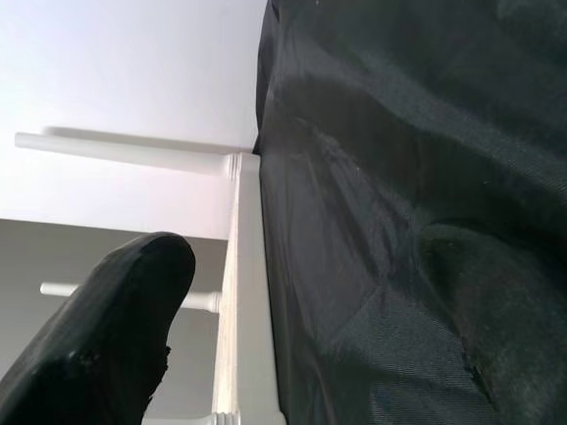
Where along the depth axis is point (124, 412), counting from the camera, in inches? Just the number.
2.6
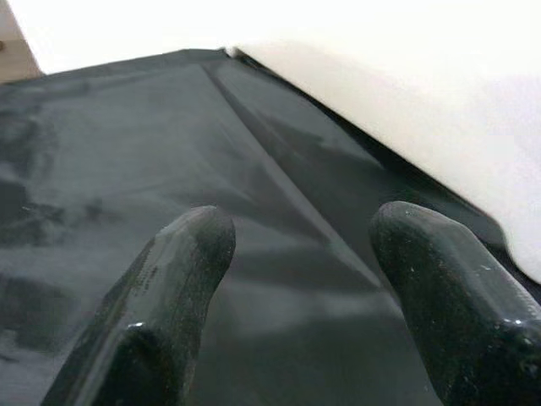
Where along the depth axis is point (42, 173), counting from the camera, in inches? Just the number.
10.9
